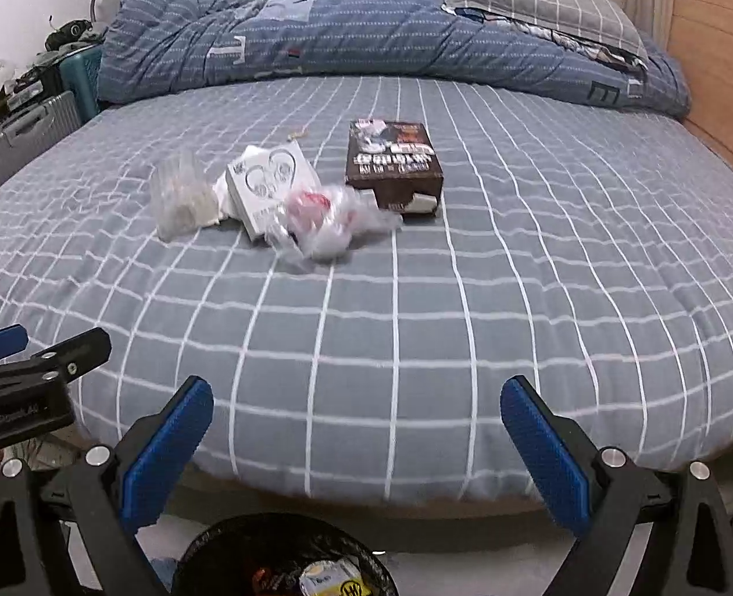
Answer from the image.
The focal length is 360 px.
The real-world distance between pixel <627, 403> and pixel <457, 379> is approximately 13.6 centimetres.
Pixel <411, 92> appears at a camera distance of 73.3 centimetres.
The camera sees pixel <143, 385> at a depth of 21.4 centimetres.
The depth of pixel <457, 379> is 21.5 centimetres.
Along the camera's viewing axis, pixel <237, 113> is 64.1 centimetres out.
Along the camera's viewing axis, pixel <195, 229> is 33.5 centimetres out.
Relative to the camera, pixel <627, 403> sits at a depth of 20.1 centimetres.
